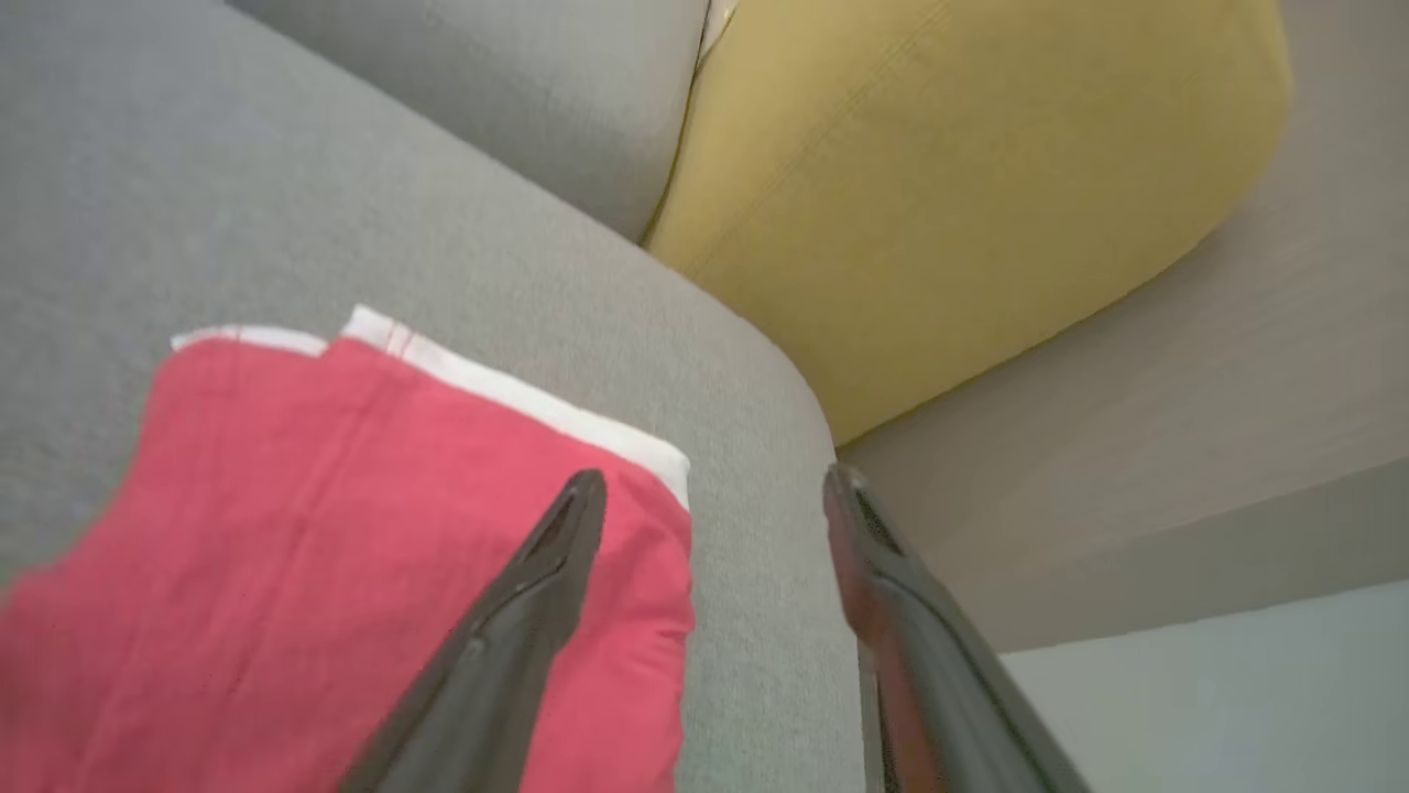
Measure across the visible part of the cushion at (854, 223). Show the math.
Real size ≈ 43.6 cm
Edges: (652, 223), (1221, 223)
Apparent size = 1221 - 652 = 569 px
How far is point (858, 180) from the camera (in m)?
0.355
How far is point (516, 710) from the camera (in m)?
0.067
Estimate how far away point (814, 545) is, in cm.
32.0
